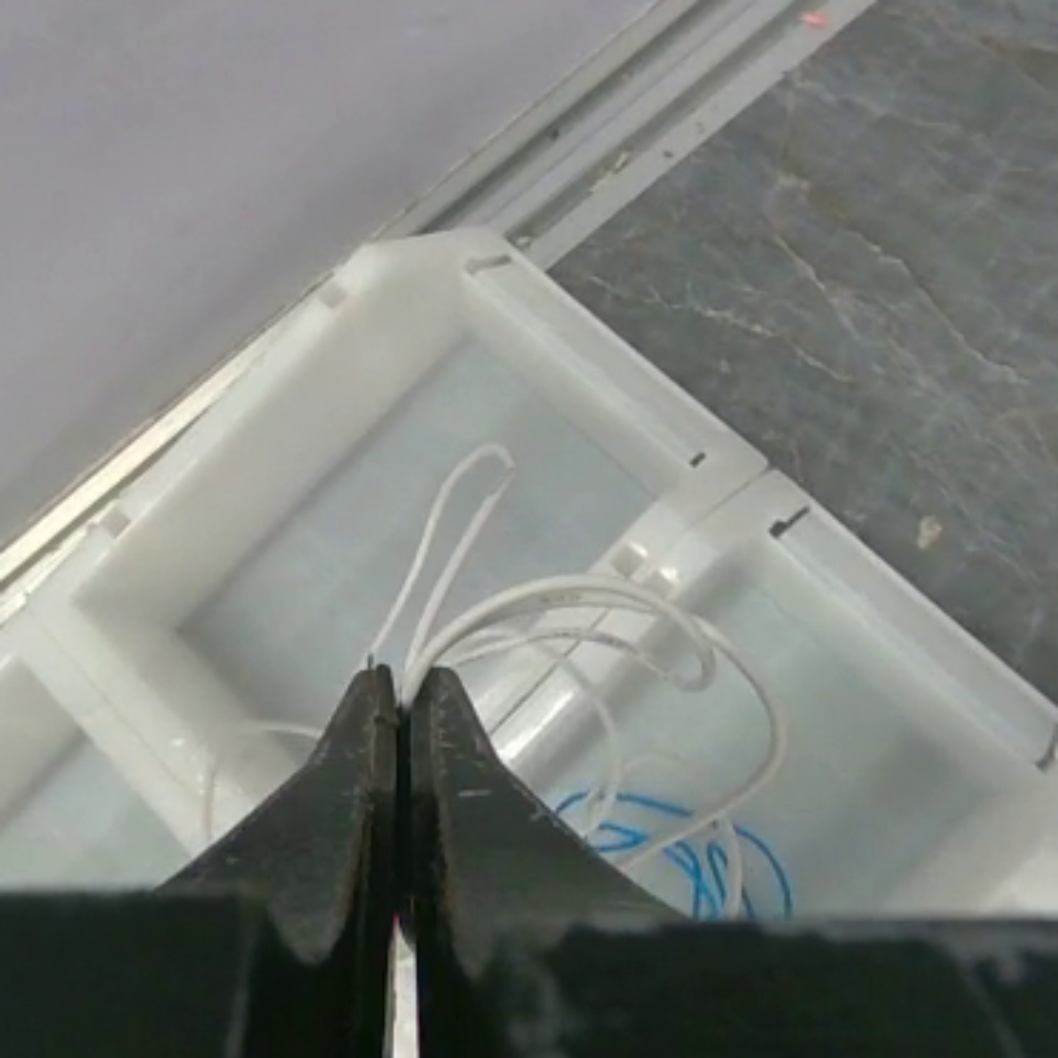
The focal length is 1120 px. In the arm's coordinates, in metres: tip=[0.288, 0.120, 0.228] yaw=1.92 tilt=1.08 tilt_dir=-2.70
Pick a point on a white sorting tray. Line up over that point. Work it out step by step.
White sorting tray: at (432, 272)
Spot straight below the gripper: (528, 757)
Gap right in the image ≈ -0.021 m
Gap up in the image ≈ 0.142 m
Image right, in the arm's axes = (cos(yaw), sin(yaw)) = (cos(1.92), sin(1.92)) = (-0.342, 0.940)
Image up, in the arm's axes = (-sin(yaw), cos(yaw)) = (-0.940, -0.342)
Move = gap right × image right + gap up × image up = -0.021 × (-0.342, 0.940) + 0.142 × (-0.940, -0.342) = (-0.126, -0.068) m
Goal = tip + move = (0.288, 0.120) + (-0.126, -0.068) = (0.162, 0.052) m
Length of the move = √((-0.126)² + (-0.068)²) = 0.143 m
Lined up already (within 0.02 m)? 0.143 ≥ 0.02, so no
